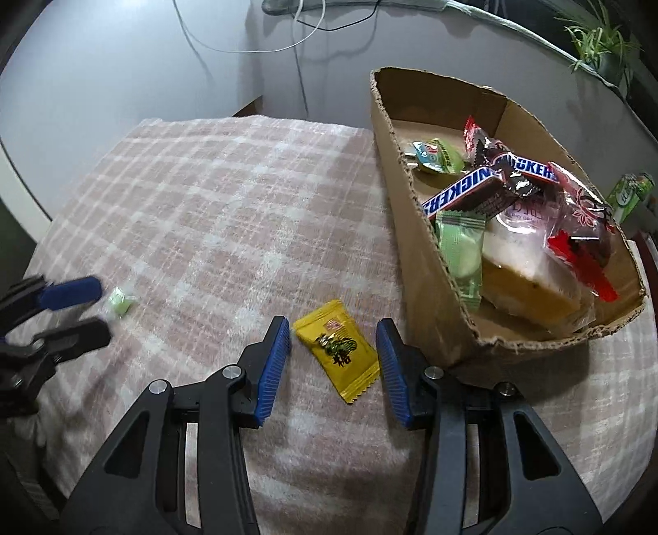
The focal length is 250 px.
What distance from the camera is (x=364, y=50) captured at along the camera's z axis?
419 mm

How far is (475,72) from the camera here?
0.365m

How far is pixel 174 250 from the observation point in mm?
148

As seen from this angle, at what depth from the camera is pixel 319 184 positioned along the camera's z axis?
179mm

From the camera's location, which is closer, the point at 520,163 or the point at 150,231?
the point at 520,163

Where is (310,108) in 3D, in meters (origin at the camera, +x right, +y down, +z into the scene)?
(-0.054, -0.406, 0.593)

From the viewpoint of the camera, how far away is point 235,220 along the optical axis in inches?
6.34

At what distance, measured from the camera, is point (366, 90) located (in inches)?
19.86

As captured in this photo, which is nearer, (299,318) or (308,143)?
(299,318)

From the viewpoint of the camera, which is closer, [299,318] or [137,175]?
[299,318]

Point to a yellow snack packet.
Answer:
(337, 355)

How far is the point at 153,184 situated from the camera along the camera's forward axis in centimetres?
19.0

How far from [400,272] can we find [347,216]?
0.051 meters

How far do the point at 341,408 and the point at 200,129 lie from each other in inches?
11.83

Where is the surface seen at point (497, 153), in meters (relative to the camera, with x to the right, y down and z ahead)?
(0.107, -0.069, 0.126)

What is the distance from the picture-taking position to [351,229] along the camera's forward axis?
0.156 meters

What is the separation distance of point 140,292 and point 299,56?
0.623m

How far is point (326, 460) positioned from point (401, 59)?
64.0cm

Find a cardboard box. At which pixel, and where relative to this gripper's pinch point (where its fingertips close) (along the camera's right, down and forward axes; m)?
(415, 231), offset (0.030, -0.047, -0.041)
